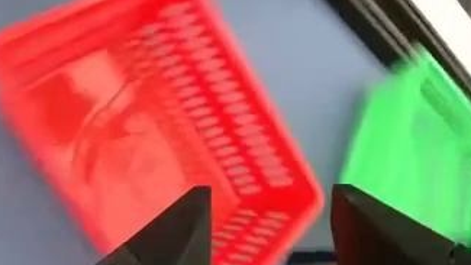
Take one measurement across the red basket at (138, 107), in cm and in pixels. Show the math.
Real size ~ 11.5 cm
Edge pixels: (69, 210), (263, 93)
Size in pixels = sqrt((263 - 69)**2 + (210 - 93)**2) = 227 px
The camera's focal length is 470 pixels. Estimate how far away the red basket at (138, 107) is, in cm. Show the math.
Distance = focal length * real size / size in pixels = 470 * 11.5 / 227 = 23.8 cm
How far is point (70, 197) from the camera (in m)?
0.23
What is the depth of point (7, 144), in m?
0.22
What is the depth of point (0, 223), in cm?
21.2
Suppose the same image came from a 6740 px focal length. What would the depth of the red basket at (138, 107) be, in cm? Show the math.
Distance = focal length * real size / size in pixels = 6740 * 11.5 / 227 = 341.5 cm
